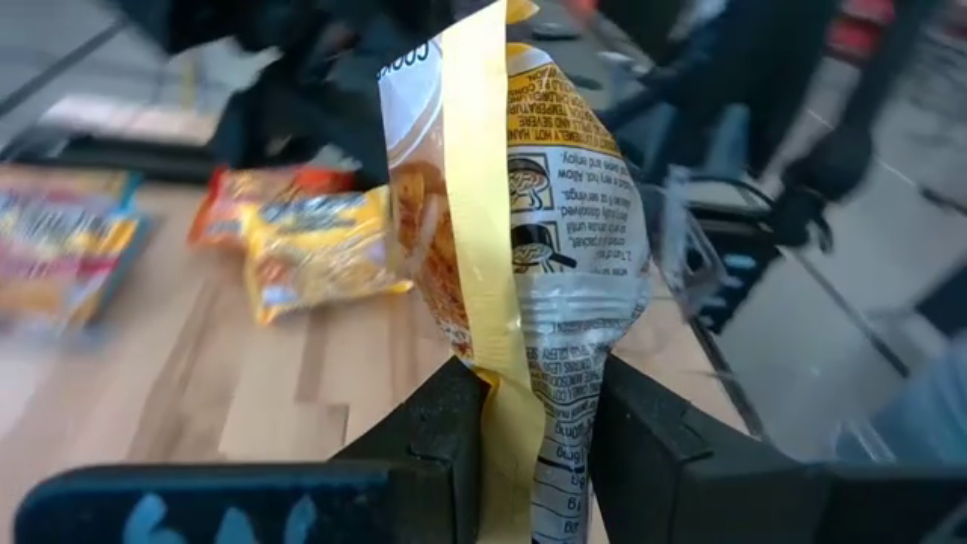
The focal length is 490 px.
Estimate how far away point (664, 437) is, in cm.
6.4
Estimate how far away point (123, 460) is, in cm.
32.8
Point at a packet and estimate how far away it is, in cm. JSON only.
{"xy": [519, 210], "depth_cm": 7.4}
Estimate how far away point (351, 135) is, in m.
0.233
